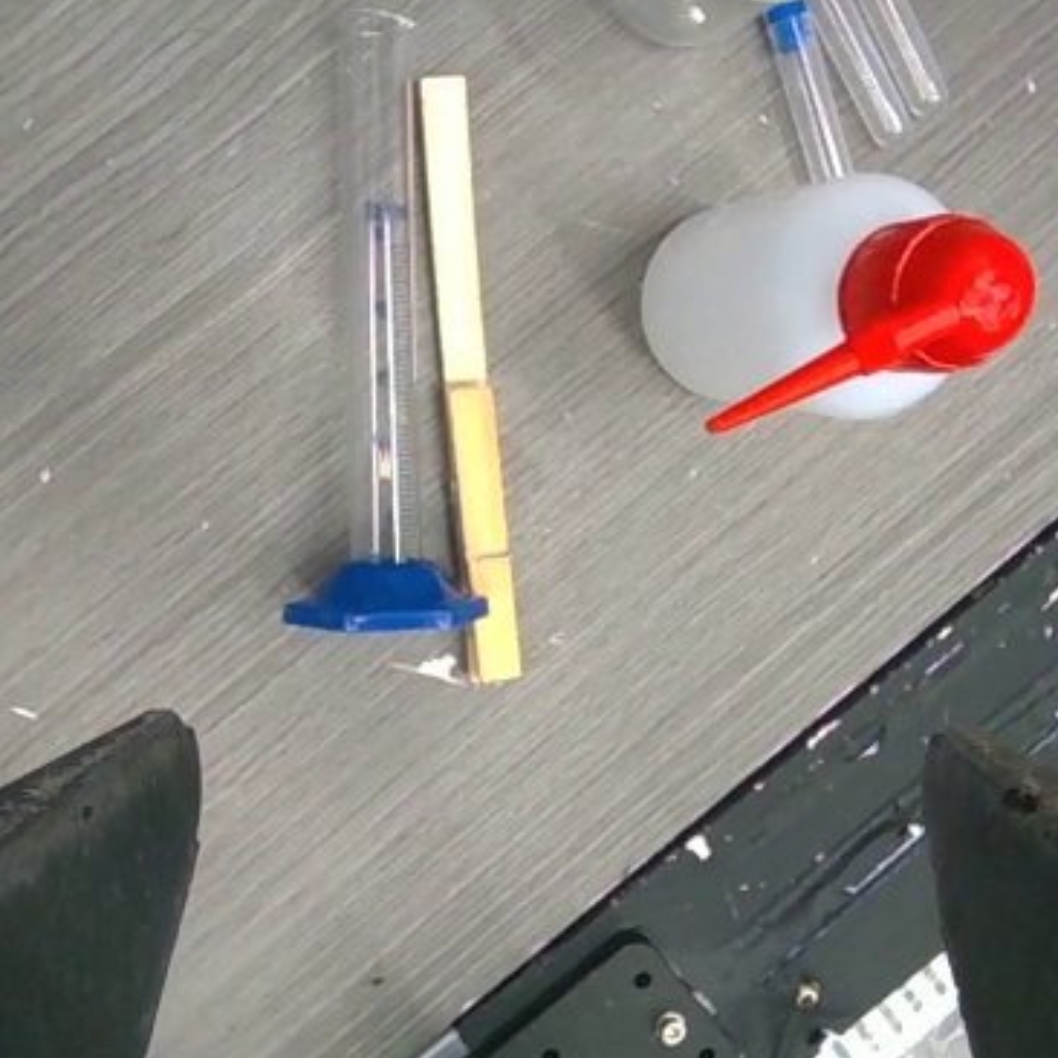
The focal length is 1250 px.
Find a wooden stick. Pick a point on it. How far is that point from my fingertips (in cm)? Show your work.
Where the fingertips would meet: at (556, 736), depth ≈ 14.9 cm
Wooden stick: at (446, 88), depth ≈ 34.9 cm
Ahead = object depth − fingertip depth = 34.9 − 14.9 = 20.0 cm
Right of the fingertips ≈ -3.4 cm
Down from the fingertips ≈ -15.7 cm
Total distance = √(ahead² + right² + down²) = √(20.0² + (-3.4)² + (-15.7)²) = 25.7 cm
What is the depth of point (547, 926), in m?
0.419
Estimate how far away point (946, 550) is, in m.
0.430
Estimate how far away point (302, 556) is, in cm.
37.3
